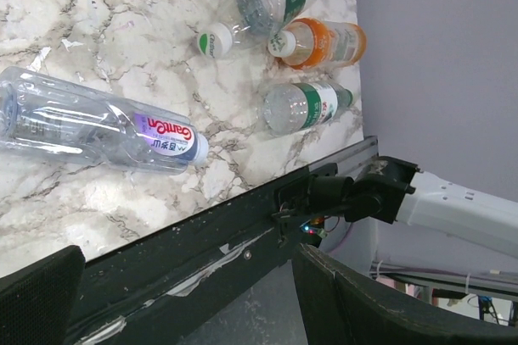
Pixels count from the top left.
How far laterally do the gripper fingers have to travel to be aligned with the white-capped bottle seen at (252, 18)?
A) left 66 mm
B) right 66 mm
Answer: B)
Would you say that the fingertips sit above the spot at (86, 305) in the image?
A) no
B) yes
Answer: B)
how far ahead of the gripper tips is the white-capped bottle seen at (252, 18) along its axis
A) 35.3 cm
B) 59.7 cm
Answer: A)
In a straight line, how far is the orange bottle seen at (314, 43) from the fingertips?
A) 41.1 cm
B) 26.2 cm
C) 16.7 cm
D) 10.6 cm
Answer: A)
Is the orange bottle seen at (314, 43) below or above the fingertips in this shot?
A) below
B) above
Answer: B)
